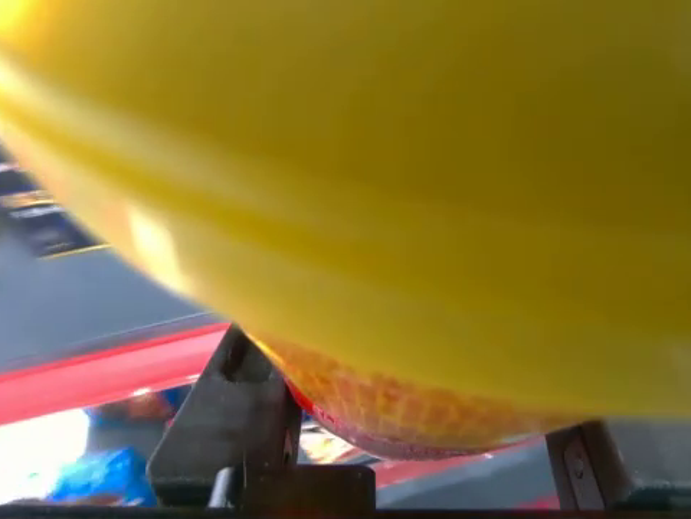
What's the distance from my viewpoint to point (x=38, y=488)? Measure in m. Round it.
0.56 m, roughly.

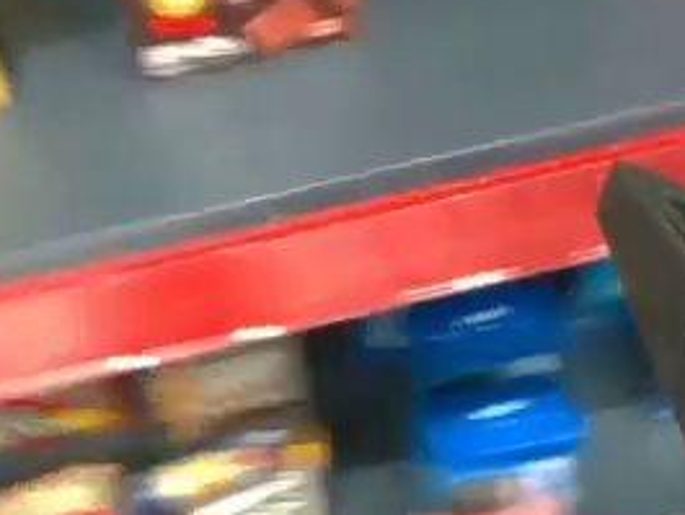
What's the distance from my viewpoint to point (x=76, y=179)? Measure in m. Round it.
0.29 m, roughly.

